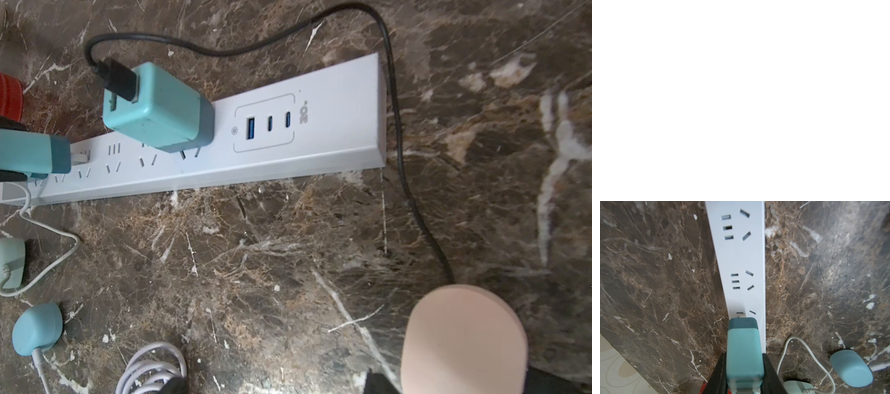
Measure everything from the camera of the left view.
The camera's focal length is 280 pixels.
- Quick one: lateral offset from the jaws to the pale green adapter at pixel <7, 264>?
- 32.2 centimeters to the left
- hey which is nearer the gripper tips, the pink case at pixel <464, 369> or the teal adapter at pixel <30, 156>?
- the pink case
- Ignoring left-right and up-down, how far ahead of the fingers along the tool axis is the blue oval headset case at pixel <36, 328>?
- 14.7 centimeters
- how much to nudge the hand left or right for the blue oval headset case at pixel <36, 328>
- 24.6 centimeters to the left
